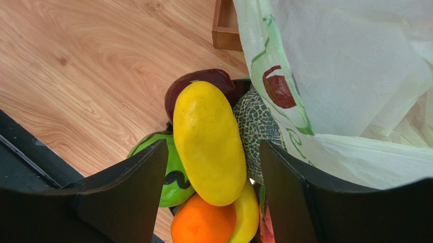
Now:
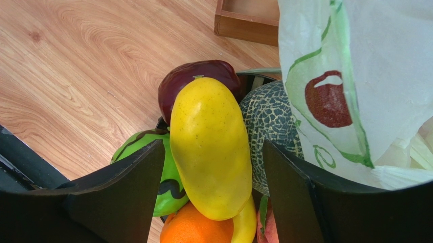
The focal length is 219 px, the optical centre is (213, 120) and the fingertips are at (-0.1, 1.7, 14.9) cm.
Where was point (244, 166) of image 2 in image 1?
[236, 153]
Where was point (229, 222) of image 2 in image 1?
[231, 210]
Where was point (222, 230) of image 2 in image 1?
[224, 217]
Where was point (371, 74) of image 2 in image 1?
[337, 70]
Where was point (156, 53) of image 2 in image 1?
[163, 67]
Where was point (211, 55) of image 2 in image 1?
[212, 66]
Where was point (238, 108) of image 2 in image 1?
[228, 105]
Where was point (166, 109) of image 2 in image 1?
[171, 112]
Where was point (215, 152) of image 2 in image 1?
[210, 141]
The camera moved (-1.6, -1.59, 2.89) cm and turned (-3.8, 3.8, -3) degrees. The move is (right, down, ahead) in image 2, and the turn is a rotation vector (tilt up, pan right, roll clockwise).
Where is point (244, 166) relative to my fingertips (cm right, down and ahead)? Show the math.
Match in image 1: (236, 153)
Lens distortion: small
Corrected for the turn = (236, 153) rotated by (3.8, -3.8, 3) degrees = (220, 139)
Disparity in y = 139 - 166 = -27 px
Pixels from centre = 139 - 120 = 19 px
Depth = (focal length · move down - pixels from centre · move ahead) / disparity = (219 · (-1.59) - 19 · 2.89) / (-27) = (-348.21 - 54.91) / (-27) = -403.12 / (-27) = 14.9 cm
Right of the camera = (x - centre x) · depth / focal length = (244 - 213) · 14.9 / 219 = 2.1 cm
Down from the camera = (y - centre y) · depth / focal length = (166 - 120) · 14.9 / 219 = 3.1 cm
From the fingertips = (right, down, depth) - fingertips = (2.1, 3.1, 14.9) - (-0.1, 1.7, 14.9) = (2.2, 1.4, 0.0) cm
Would closing now pinch that exact spot? maybe
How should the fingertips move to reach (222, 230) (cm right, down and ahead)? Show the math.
Match in image 1: (224, 217)
Lens distortion: small
Corrected for the turn = (224, 217) rotated by (3.8, -3.8, 3) degrees = (205, 200)
Disparity in y = 200 - 230 = -30 px
Pixels from centre = 200 - 120 = 80 px
Depth = (focal length · move down - pixels from centre · move ahead) / disparity = (219 · (-1.59) - 80 · 2.89) / (-30) = (-348.21 - 231.2) / (-30) = -579.41 / (-30) = 19.3 cm
Right of the camera = (x - centre x) · depth / focal length = (222 - 213) · 19.3 / 219 = 0.8 cm
Down from the camera = (y - centre y) · depth / focal length = (230 - 120) · 19.3 / 219 = 9.7 cm
From the fingertips = (right, down, depth) - fingertips = (0.8, 9.7, 19.3) - (-0.1, 1.7, 14.9) = (0.9, 8.0, 4.4) cm
Would closing now pinch that exact spot? no
